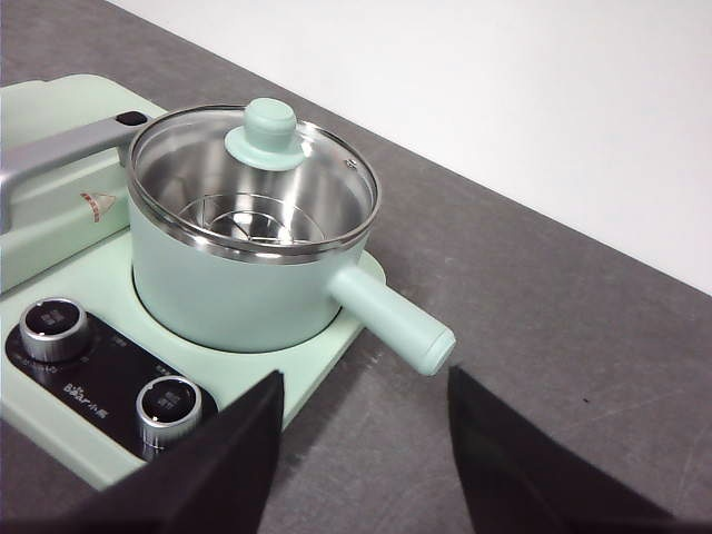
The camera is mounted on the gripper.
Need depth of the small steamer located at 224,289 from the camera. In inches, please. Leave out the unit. 11.3
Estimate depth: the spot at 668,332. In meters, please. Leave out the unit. 0.565
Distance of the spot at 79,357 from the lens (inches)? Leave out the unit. 11.5
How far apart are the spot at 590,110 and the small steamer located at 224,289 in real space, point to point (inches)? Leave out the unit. 20.8
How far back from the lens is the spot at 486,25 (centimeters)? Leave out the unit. 62.3
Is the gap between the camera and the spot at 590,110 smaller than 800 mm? Yes
